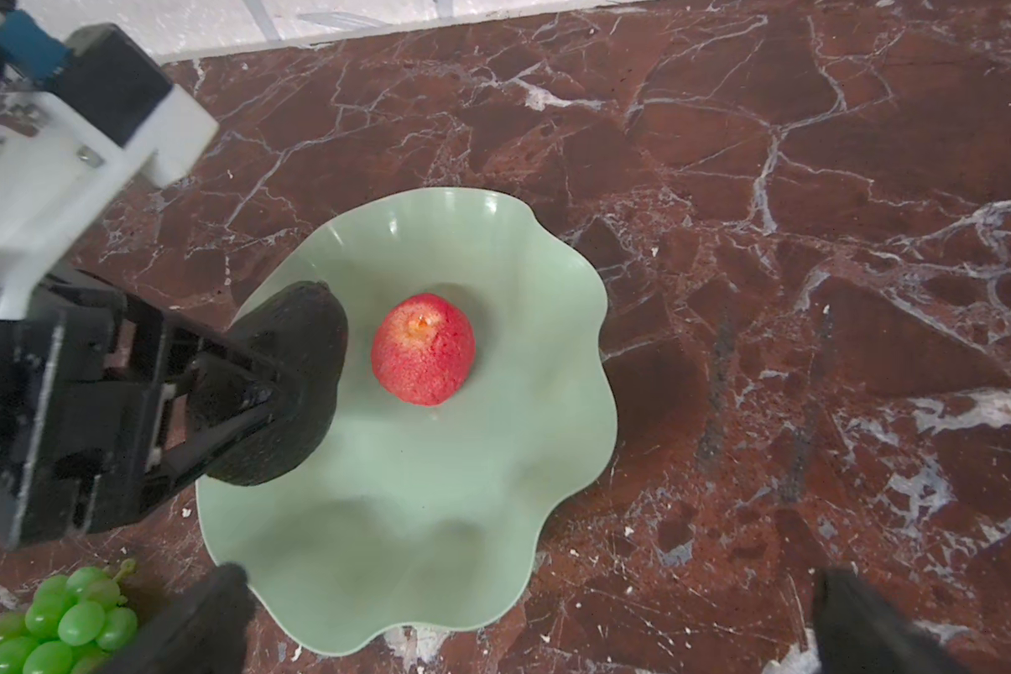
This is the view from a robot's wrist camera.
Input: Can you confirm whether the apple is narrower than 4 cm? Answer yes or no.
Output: no
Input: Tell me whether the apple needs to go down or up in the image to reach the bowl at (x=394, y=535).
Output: down
